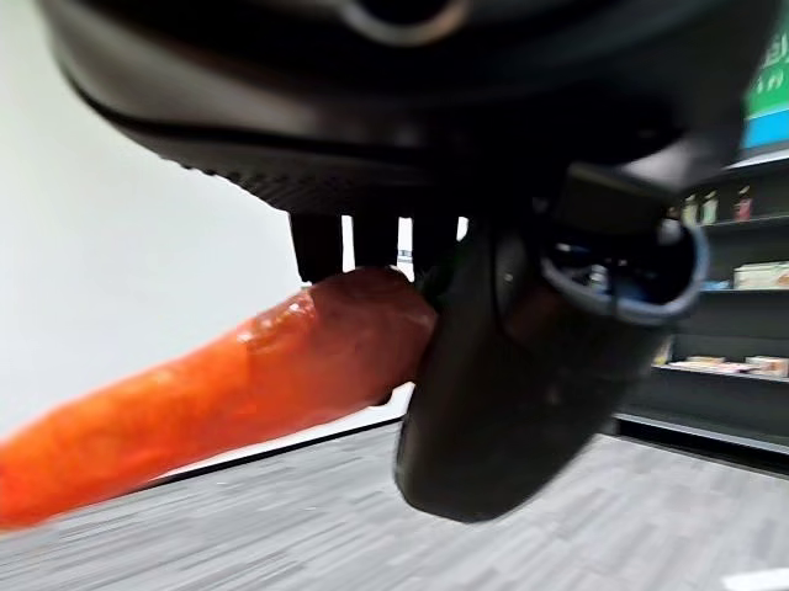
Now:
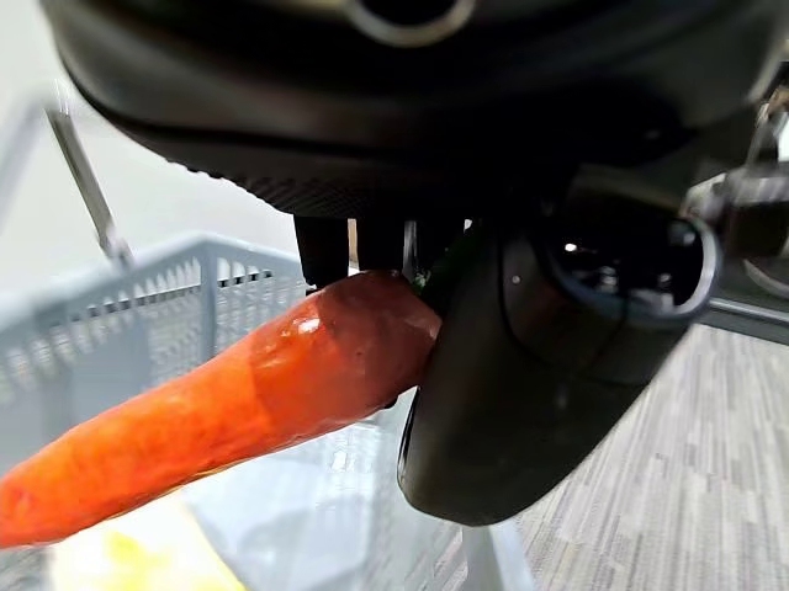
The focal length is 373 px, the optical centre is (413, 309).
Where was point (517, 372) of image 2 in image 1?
on the gripper
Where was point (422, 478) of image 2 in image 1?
on the gripper
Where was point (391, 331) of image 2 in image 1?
moved
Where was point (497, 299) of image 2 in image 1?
on the gripper
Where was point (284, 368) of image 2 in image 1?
moved
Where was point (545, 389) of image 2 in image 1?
on the gripper
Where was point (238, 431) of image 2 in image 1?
moved
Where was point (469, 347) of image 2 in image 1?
on the gripper
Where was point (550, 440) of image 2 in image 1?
on the gripper
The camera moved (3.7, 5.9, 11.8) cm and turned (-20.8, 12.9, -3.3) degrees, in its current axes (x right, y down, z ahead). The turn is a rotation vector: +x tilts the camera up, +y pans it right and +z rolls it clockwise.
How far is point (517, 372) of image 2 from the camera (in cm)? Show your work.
In image 1: it moves with the camera, so can't triangulate
Depth by eye ≈ 6.2 cm
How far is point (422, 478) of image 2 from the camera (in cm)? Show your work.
In image 1: it moves with the camera, so can't triangulate
Depth by eye ≈ 8.5 cm
